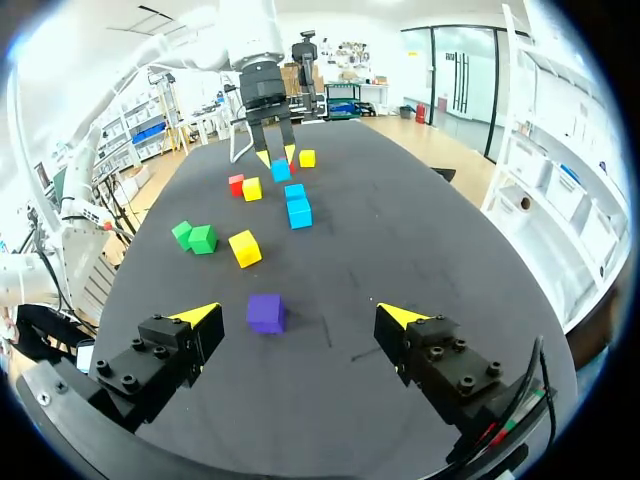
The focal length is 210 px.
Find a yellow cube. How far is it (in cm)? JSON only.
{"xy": [243, 244], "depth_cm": 24.8}
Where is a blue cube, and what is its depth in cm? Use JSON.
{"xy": [298, 209], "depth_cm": 29.3}
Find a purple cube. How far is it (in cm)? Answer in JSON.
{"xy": [265, 310], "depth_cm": 18.1}
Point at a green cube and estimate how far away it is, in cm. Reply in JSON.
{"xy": [203, 239], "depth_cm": 26.4}
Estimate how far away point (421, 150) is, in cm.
236.3
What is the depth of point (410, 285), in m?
0.218
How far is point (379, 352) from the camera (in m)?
0.167
